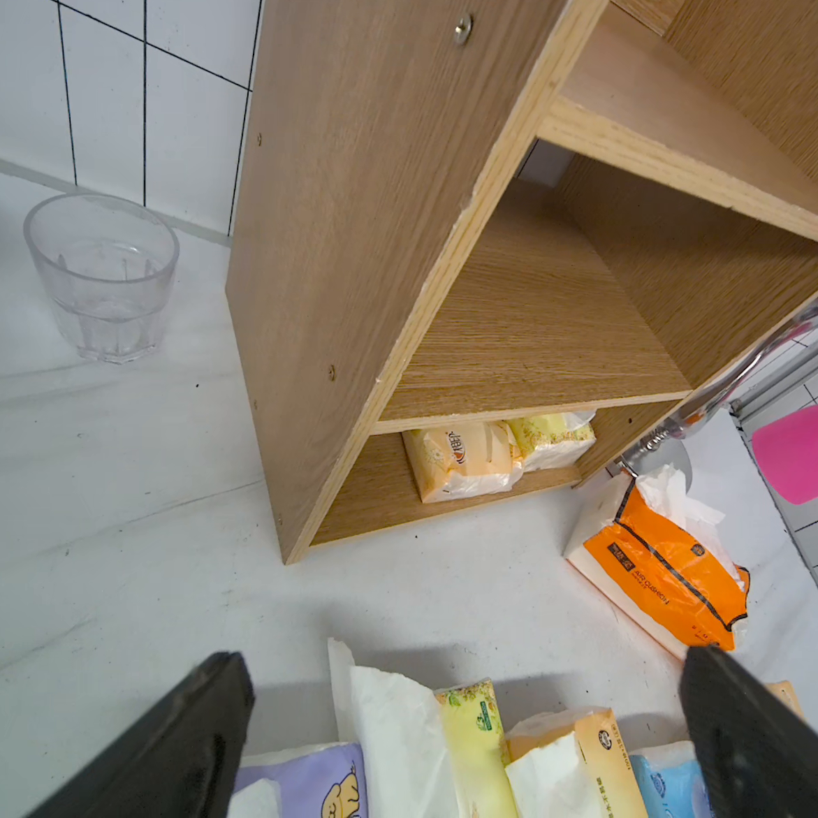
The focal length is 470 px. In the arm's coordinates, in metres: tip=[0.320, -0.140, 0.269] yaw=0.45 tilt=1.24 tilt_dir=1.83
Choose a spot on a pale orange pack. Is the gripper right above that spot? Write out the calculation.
Pale orange pack: at (459, 462)
Where the gripper would land: (258, 767)
Offset right in the picture ≈ 0.106 m
Offset up in the picture ≈ 0.185 m
Picture right, in the arm's axes = (cos(yaw), sin(yaw)) = (cos(0.45), sin(0.45)) = (0.900, 0.435)
Picture up, in the arm's axes = (-sin(yaw), cos(yaw)) = (-0.435, 0.900)
Move = offset right × picture right + offset up × picture up = 0.106 × (0.900, 0.435) + 0.185 × (-0.435, 0.900) = (0.015, 0.213) m
New position = tip + move = (0.320, -0.140) + (0.015, 0.213) = (0.335, 0.073) m
Distance to move = √(0.015² + 0.213²) = 0.214 m
Lined up (within 0.02 m)? 0.214 ≥ 0.02, so no
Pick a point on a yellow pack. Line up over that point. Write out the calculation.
Yellow pack: at (550, 438)
Where the gripper would land: (258, 767)
Offset right in the picture ≈ 0.198 m
Offset up in the picture ≈ 0.236 m
Picture right, in the arm's axes = (cos(yaw), sin(yaw)) = (cos(0.45), sin(0.45)) = (0.900, 0.435)
Picture up, in the arm's axes = (-sin(yaw), cos(yaw)) = (-0.435, 0.900)
Move = offset right × picture right + offset up × picture up = 0.198 × (0.900, 0.435) + 0.236 × (-0.435, 0.900) = (0.076, 0.299) m
New position = tip + move = (0.320, -0.140) + (0.076, 0.299) = (0.396, 0.159) m
Distance to move = √(0.076² + 0.299²) = 0.309 m
Lined up already (within 0.02 m)? 0.309 ≥ 0.02, so no
